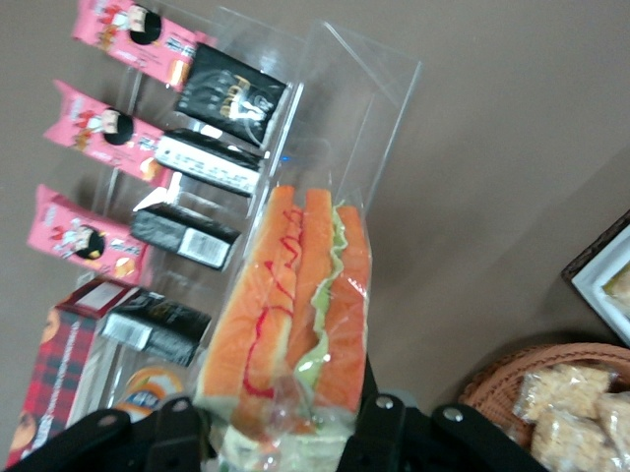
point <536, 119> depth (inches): 16.2
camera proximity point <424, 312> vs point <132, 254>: point <132, 254>
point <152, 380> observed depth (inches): 13.3
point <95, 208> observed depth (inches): 16.2
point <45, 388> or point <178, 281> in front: point <45, 388>
